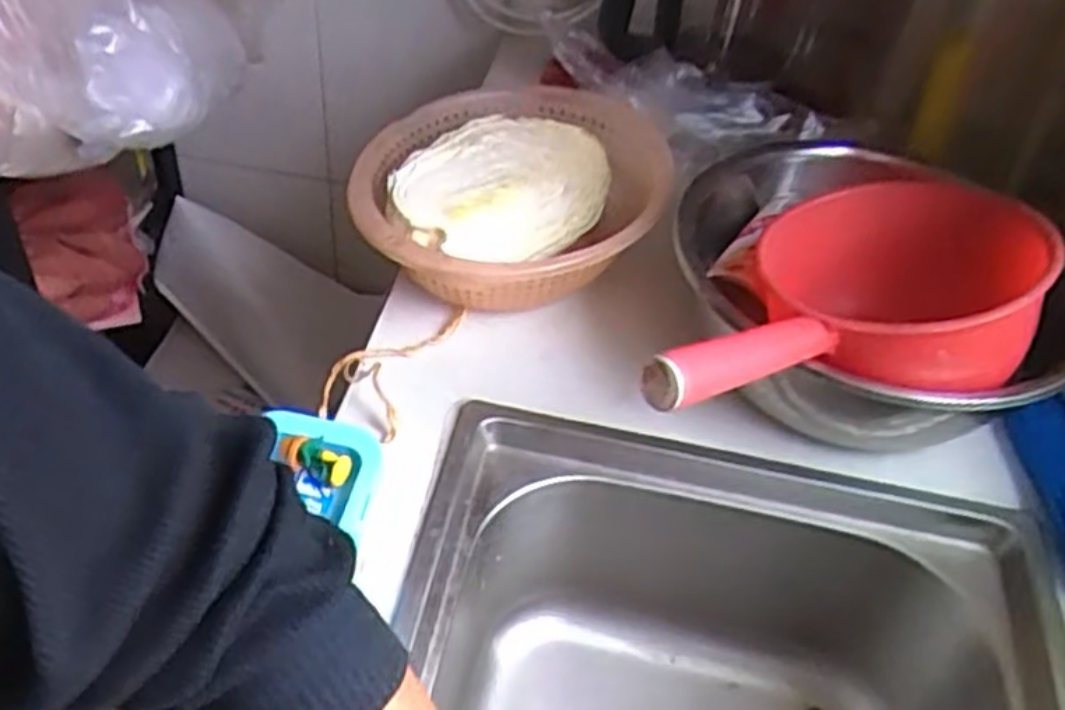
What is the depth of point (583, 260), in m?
0.760
